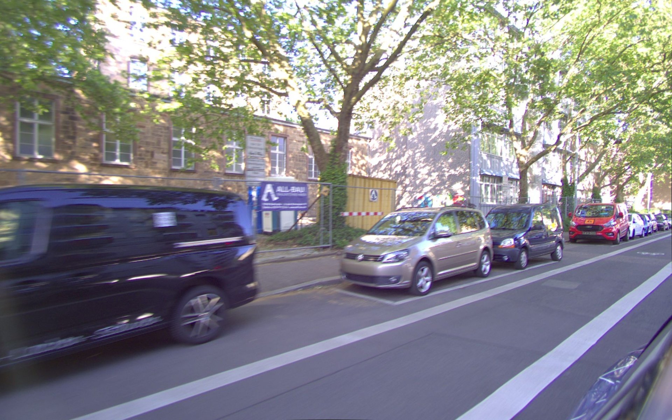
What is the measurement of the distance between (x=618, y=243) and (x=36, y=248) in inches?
812

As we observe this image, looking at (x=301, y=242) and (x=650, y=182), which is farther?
(x=650, y=182)

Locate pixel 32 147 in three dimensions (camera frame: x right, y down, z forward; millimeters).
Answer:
(-15263, -2863, 17743)

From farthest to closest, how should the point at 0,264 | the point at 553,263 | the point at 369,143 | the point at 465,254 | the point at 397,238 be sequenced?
1. the point at 369,143
2. the point at 553,263
3. the point at 465,254
4. the point at 397,238
5. the point at 0,264

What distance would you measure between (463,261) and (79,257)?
663cm

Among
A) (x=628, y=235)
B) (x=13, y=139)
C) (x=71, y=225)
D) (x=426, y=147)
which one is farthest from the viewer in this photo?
(x=426, y=147)

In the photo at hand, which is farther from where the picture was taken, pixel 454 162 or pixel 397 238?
pixel 454 162

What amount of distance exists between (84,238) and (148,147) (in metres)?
20.1

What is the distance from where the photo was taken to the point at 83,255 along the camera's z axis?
10.5 feet

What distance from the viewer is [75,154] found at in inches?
736

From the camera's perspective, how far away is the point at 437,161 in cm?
2799

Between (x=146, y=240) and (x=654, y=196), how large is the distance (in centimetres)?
7311

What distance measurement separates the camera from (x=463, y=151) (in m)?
26.3

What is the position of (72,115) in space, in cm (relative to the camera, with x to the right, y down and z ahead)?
(-1388, -466, 1859)

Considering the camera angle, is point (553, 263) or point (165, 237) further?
point (553, 263)

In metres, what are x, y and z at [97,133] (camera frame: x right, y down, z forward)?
(-13.03, -3.88, 19.33)

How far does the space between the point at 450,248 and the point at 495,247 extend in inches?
116

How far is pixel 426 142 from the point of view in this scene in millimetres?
28789

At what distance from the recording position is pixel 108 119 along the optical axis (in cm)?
1634

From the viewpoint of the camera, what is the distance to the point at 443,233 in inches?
266

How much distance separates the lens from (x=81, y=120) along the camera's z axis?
61.9ft

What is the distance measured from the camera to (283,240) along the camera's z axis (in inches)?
446

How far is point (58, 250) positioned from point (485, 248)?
27.3 ft
